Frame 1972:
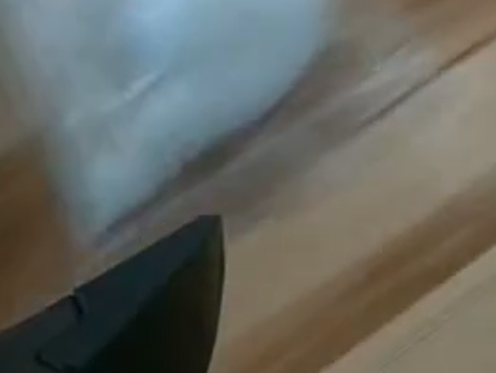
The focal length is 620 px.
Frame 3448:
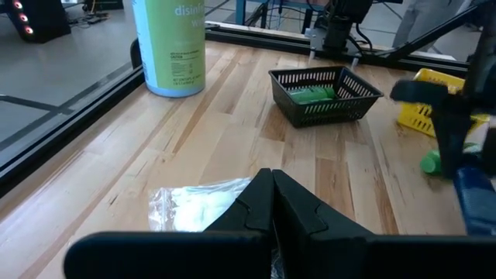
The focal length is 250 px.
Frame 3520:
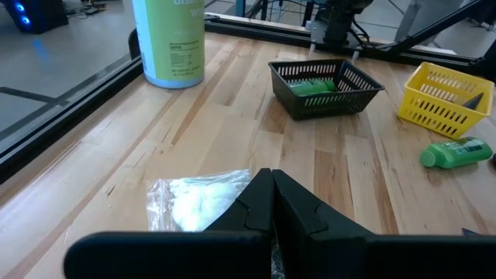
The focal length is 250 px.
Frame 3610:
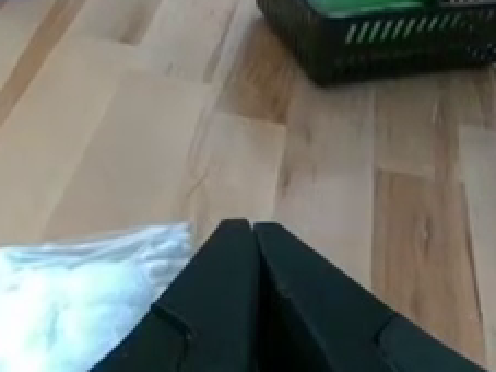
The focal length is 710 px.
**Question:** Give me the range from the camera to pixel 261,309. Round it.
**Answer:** The depth is 0.08 meters.

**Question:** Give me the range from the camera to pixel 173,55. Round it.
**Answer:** About 0.40 meters from the camera.

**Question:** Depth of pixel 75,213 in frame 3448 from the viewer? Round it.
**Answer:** The camera is 0.25 meters from pixel 75,213 in frame 3448.

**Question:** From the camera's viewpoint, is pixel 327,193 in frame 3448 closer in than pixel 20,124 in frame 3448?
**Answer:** Yes

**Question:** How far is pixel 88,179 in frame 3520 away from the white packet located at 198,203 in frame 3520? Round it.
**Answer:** About 0.13 meters apart.

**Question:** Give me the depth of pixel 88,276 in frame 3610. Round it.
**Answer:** 0.25 meters or so.

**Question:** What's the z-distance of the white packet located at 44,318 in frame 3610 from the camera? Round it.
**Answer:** That's 0.23 meters.

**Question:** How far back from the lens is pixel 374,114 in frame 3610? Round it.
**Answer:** It's about 0.38 meters away.

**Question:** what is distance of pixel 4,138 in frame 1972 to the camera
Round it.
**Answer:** About 0.16 meters.

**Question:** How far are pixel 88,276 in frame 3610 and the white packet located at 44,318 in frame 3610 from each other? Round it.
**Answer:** Somewhere around 0.02 meters.

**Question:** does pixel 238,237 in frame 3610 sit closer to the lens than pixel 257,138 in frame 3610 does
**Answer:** Yes

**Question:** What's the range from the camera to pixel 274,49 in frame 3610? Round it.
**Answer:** Roughly 0.41 meters.

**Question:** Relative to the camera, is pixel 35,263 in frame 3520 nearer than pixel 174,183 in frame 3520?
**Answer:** Yes

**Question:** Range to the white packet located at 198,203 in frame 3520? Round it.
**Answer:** Its depth is about 0.24 meters.

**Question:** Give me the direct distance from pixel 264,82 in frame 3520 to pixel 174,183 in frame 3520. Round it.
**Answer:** I get 0.29 meters.

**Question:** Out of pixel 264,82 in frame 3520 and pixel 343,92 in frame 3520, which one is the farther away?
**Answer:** Looks like pixel 264,82 in frame 3520.

